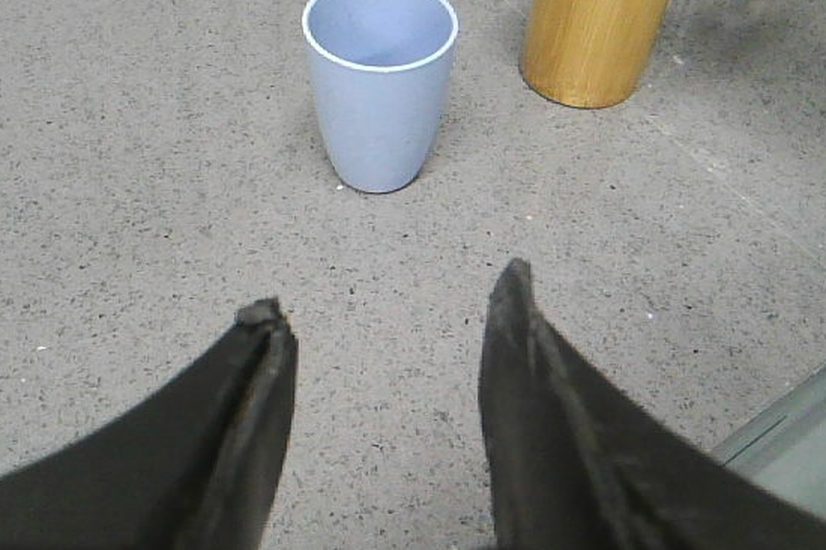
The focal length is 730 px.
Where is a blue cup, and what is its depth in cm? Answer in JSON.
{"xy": [379, 32], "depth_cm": 41.5}
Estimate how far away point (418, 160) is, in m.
0.422
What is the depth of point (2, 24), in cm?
52.6
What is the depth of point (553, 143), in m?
0.469
